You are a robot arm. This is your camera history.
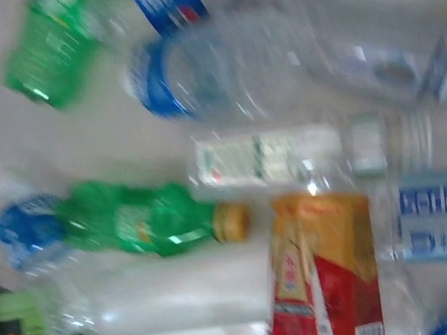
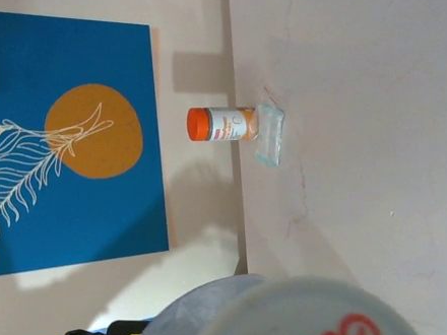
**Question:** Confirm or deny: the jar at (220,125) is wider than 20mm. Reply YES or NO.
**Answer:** YES

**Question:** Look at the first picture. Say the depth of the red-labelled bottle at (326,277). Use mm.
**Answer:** about 204mm

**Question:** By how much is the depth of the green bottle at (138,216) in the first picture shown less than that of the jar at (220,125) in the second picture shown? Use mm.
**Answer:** 319mm

